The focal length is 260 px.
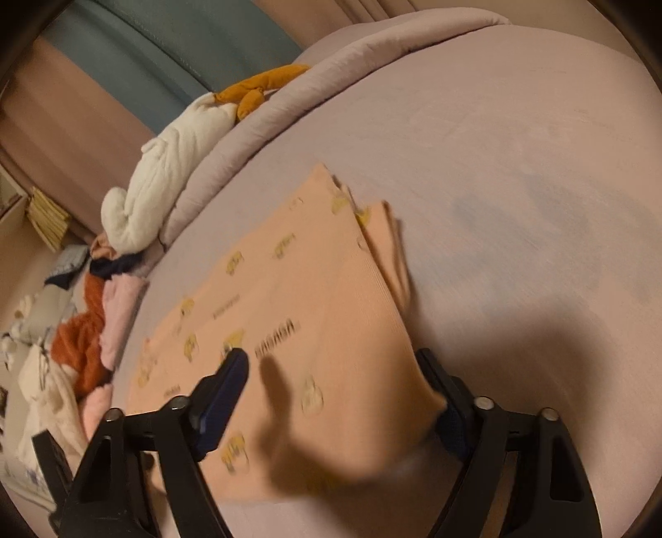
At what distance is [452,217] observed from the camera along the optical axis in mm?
132

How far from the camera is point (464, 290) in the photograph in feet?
0.357

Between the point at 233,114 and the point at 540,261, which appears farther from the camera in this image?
the point at 233,114

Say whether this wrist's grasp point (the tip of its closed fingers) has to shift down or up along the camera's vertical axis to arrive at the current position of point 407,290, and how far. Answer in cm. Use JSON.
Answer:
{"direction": "up", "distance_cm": 3.4}

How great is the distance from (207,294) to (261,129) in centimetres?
38.5

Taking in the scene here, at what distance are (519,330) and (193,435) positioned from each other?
0.415 feet

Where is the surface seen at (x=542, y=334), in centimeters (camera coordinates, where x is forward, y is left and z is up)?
(7.7, -8.6, -2.0)

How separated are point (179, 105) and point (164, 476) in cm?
141.6

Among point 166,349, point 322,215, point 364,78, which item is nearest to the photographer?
point 322,215

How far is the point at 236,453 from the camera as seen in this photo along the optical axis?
117 millimetres

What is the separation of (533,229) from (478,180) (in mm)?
51

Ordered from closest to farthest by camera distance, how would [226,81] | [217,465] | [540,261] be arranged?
[540,261]
[217,465]
[226,81]

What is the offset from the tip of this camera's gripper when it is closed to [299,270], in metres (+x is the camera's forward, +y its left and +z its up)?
(0.036, 0.021, 0.046)

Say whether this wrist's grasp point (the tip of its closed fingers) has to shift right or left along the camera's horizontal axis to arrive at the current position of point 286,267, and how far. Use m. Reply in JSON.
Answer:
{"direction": "left", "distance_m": 0.032}

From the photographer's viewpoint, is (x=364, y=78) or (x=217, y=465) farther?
(x=364, y=78)

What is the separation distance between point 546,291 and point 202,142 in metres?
0.722

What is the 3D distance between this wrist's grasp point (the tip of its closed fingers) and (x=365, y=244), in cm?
6.1

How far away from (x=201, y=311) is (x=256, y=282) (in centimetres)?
8.3

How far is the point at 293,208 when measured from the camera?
0.705 feet

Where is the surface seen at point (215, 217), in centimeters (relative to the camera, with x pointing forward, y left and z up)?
(42.5, 21.1, 12.4)

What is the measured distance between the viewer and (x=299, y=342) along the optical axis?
0.132m

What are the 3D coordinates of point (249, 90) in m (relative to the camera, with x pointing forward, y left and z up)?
(0.553, 0.235, 0.561)

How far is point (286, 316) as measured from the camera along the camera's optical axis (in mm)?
148

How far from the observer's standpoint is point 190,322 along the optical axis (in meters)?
0.230

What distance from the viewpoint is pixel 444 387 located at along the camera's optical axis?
8.0 cm

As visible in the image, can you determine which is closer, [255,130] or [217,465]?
[217,465]

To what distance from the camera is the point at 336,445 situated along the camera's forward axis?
0.297 ft
